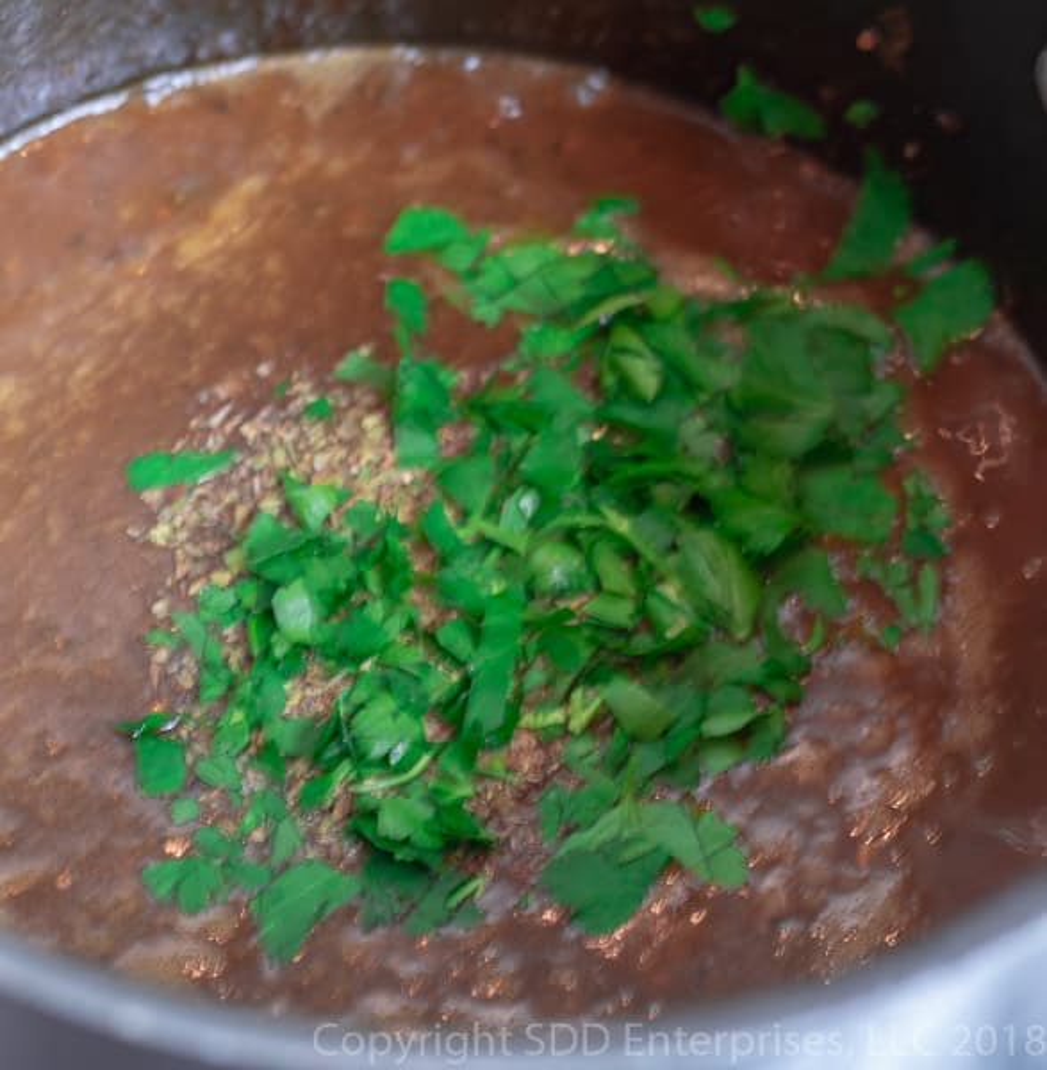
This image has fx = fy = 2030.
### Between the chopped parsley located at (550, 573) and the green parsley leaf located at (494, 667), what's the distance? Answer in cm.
1.6 cm.

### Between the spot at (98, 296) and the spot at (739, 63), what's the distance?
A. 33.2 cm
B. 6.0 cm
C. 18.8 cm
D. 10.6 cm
D.

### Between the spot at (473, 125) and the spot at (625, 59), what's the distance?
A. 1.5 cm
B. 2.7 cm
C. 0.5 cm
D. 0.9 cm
B.

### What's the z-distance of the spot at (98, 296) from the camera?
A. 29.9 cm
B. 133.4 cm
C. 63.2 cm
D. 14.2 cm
A.

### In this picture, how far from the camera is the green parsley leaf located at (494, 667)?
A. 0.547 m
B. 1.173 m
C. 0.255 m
C.

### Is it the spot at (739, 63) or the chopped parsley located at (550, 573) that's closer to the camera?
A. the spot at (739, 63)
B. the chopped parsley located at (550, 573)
B.

